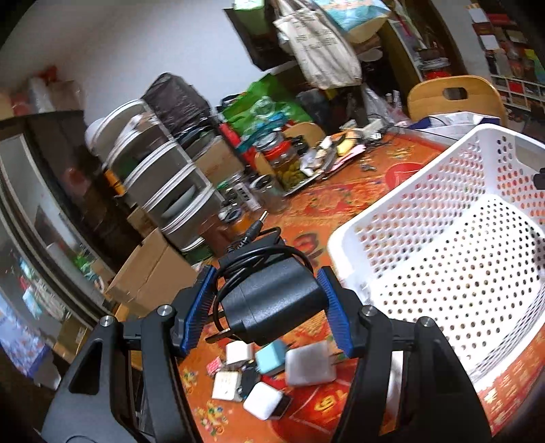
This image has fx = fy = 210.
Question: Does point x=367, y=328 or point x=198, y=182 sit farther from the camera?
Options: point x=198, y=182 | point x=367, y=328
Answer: point x=198, y=182

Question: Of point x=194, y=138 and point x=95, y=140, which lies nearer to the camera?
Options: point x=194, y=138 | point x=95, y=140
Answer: point x=95, y=140

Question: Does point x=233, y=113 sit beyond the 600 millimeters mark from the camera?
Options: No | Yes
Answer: Yes

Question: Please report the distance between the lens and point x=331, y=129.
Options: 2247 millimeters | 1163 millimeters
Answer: 1163 millimeters

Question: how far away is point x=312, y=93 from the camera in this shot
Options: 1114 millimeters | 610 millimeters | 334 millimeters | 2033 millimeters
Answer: 1114 millimeters

